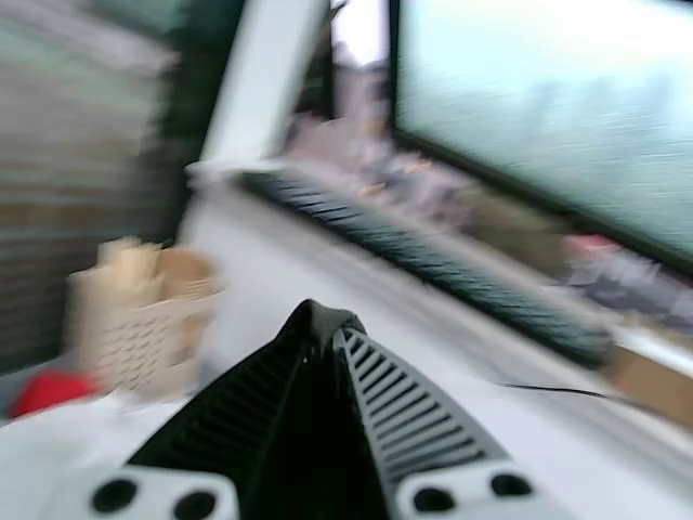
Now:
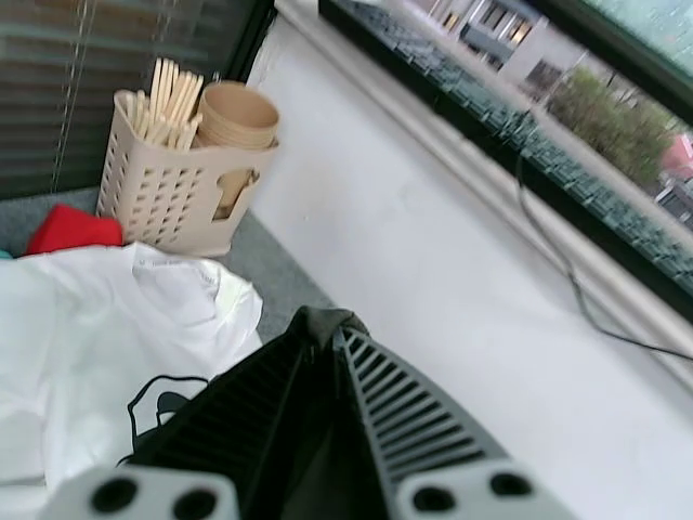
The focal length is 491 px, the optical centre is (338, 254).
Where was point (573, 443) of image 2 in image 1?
hidden
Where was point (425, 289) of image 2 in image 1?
hidden
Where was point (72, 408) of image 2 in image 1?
out of view
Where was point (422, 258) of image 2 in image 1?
hidden
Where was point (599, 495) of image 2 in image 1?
out of view
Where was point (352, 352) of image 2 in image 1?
on the gripper
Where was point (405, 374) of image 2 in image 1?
on the gripper
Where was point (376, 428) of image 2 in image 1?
on the gripper
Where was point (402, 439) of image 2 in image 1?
on the gripper
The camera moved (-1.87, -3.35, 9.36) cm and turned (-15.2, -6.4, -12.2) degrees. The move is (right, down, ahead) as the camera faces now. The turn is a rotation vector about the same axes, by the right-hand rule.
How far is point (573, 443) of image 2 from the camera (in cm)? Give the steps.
Match in image 1: hidden, so can't triangulate
Depth by eye ≈ 54.0 cm
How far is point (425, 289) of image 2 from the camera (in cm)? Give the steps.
Match in image 1: hidden, so can't triangulate
Depth by eye ≈ 60.8 cm
